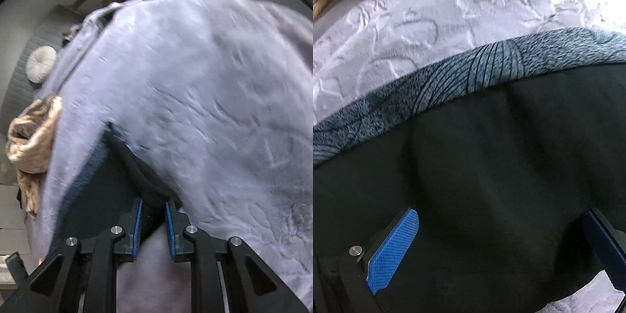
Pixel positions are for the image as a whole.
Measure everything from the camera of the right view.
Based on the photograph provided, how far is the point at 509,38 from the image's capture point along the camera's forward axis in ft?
0.422

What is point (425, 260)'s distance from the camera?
0.110m

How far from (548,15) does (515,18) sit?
0.100ft

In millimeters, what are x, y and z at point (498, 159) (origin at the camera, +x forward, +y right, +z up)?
(118, 18, -2)

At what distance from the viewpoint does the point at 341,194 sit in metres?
0.134

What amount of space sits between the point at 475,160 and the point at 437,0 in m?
0.148

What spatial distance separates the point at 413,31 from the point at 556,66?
11.9cm

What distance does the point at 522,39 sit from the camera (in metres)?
0.128

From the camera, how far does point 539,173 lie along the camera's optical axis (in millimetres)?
112

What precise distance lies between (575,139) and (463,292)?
0.119 meters

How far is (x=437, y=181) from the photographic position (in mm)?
120

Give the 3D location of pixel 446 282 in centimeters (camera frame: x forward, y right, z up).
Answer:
(10.3, -1.7, -7.7)

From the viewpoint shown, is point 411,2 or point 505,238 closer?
point 505,238

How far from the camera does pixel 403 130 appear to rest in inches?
5.43

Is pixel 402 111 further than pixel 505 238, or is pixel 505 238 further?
pixel 402 111

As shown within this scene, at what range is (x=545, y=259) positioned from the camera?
0.096m
